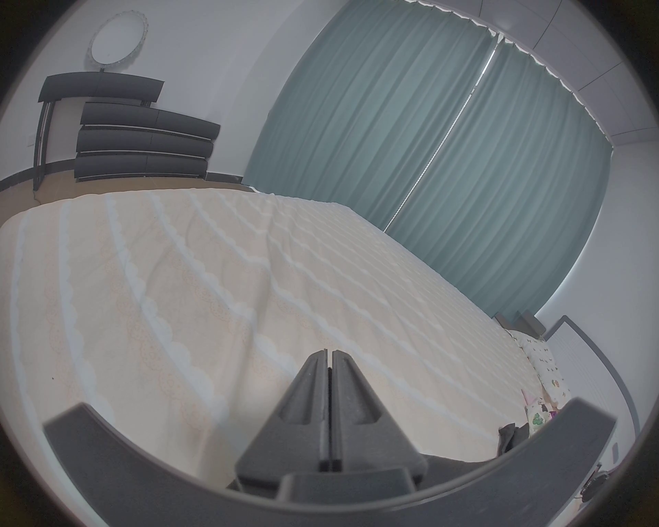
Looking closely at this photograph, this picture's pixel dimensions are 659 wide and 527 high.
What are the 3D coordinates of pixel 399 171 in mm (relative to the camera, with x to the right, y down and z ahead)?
(549, -714, 1230)

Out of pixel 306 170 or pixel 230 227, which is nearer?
pixel 230 227

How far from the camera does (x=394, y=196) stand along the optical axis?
1.305m

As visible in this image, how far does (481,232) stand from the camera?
1.115 metres

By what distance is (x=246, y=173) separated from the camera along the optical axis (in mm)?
1782

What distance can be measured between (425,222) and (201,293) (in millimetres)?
1471

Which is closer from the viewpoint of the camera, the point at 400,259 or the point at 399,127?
the point at 400,259

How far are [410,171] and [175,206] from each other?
1.443 metres

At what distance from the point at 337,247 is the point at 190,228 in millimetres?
328

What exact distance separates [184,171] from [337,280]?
180.7cm

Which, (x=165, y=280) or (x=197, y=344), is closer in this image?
(x=197, y=344)

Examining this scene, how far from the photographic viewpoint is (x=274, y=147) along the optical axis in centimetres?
155.9

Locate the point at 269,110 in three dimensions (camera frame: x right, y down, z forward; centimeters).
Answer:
(-60.0, -156.7, 141.7)

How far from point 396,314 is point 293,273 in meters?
0.210

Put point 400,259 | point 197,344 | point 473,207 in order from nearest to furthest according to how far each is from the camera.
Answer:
1. point 197,344
2. point 400,259
3. point 473,207

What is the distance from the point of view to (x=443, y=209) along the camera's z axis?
118.8 cm

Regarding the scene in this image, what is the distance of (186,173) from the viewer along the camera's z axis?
125.0 cm

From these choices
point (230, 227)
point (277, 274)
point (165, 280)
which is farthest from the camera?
point (230, 227)

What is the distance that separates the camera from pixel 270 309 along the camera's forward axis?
0.196 m

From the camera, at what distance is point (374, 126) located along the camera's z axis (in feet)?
3.860

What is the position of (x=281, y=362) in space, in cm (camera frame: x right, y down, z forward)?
(-4.4, 9.3, 15.2)

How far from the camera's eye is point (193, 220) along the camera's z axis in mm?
245

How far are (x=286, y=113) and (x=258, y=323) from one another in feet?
6.472
